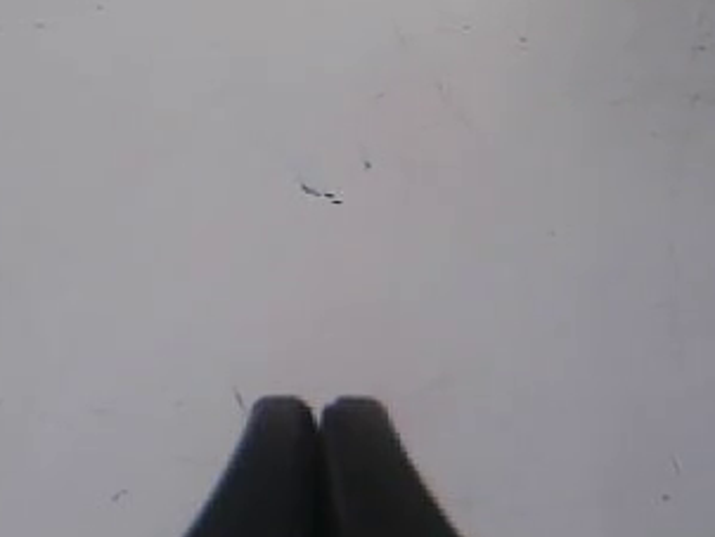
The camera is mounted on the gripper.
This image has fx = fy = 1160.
Could you check if point x=491, y=114 is closer to the camera than 50 centimetres?
Answer:
Yes.
Estimate the distance between the camera and point x=600, y=391. (Unit: cm) Round it. Write numbers in words.
Answer:
Twenty-seven centimetres.
What's the camera depth reading for point x=370, y=15? (Unit: cm) Round it. Write numbers in words.
Answer:
Thirty-seven centimetres.
